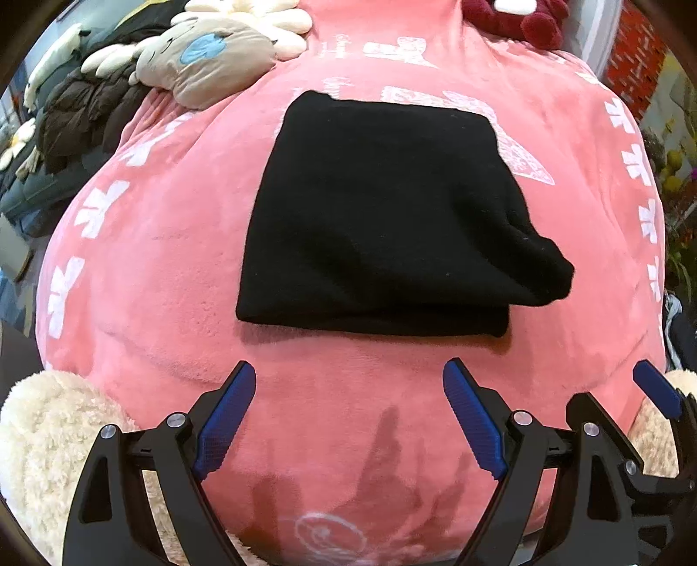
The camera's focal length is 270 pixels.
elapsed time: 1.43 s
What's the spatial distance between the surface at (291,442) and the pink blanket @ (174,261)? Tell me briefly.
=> About 176 mm.
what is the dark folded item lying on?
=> a pink blanket with white bows
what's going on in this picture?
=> a folded black cloth lies on a pink blanket with white bow shapes, with gripper jaws in front of it and plush items around the back.
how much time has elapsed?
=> 1.43 s
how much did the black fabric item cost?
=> can't tell from the photo
